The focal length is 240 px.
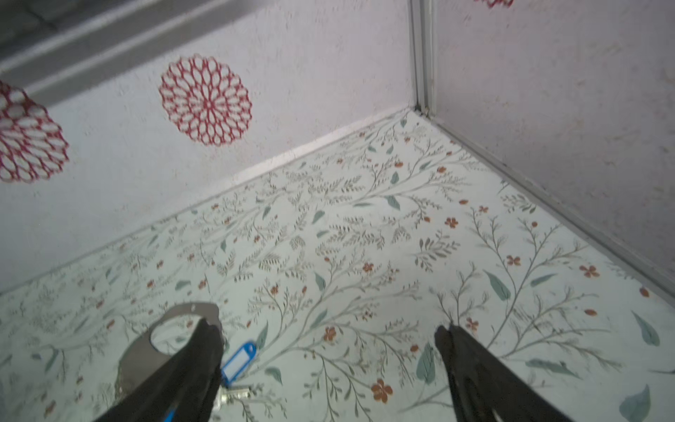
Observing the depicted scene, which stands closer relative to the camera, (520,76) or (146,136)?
(520,76)

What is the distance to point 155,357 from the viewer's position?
0.328 meters

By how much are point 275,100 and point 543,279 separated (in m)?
0.530

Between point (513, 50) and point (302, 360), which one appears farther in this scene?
point (513, 50)

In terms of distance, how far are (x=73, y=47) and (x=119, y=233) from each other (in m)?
0.395

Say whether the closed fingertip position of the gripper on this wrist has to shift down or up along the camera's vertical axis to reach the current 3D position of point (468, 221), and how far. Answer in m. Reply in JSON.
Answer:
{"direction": "up", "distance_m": 0.030}

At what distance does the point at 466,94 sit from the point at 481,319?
38.4cm

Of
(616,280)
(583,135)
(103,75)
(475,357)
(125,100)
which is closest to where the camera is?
(475,357)

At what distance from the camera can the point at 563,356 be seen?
203 mm

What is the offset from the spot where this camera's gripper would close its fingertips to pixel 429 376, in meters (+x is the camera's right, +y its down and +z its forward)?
(0.089, 0.101, 0.128)

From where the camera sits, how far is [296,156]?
1.927 feet

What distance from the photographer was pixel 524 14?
0.298 m

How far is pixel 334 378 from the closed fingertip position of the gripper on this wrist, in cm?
19.3

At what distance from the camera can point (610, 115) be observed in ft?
0.830

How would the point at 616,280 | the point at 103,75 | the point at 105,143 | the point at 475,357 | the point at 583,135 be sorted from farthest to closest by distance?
the point at 105,143 > the point at 103,75 > the point at 583,135 > the point at 616,280 > the point at 475,357

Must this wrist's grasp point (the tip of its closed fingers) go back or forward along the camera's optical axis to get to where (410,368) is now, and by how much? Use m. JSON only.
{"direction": "forward", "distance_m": 0.137}

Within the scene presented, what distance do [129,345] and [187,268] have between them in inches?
4.84

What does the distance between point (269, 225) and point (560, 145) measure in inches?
17.77

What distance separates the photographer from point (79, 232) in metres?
0.578

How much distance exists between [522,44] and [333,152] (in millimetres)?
344

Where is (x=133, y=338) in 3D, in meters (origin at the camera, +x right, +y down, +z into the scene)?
(-0.310, 0.192, 0.362)

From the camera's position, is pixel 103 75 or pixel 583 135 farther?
pixel 103 75

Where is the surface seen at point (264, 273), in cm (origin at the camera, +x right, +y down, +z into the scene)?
(-10.9, 10.0, 36.5)

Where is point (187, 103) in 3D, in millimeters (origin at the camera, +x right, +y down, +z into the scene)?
(-304, -196, 484)

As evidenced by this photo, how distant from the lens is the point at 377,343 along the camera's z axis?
25.4 centimetres

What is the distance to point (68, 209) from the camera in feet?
1.781

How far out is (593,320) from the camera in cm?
21.2
